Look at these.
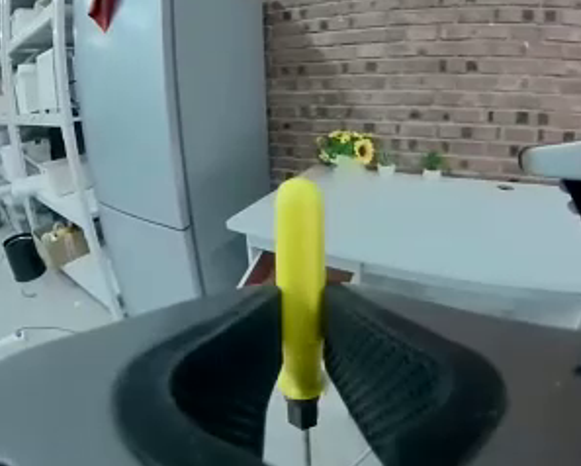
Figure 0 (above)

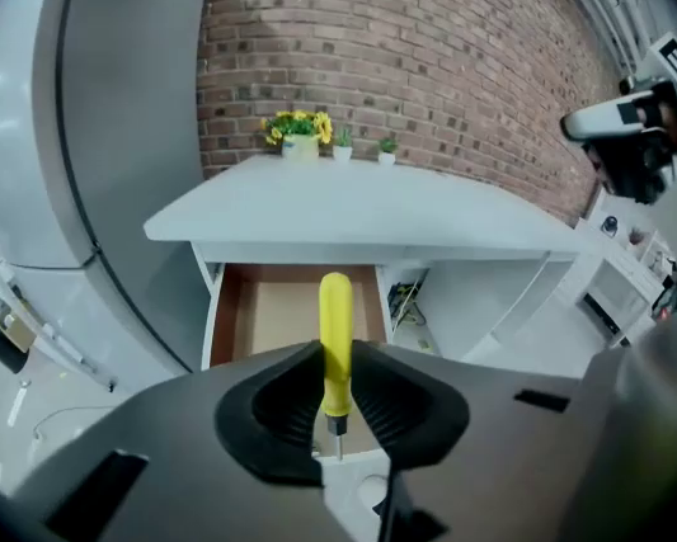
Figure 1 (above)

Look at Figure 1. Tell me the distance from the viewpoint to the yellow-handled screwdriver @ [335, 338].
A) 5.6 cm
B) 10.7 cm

B)

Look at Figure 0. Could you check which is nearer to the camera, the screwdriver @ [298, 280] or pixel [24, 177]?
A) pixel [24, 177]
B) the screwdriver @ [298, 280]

B)

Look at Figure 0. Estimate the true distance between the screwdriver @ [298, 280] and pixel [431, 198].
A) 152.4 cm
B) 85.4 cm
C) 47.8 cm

B)

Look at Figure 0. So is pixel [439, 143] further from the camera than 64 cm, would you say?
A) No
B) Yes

B)

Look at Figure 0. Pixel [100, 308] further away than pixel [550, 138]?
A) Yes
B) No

A)

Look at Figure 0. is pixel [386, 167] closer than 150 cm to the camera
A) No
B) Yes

B)

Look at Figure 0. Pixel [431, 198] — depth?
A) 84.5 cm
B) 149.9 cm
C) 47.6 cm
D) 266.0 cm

A)

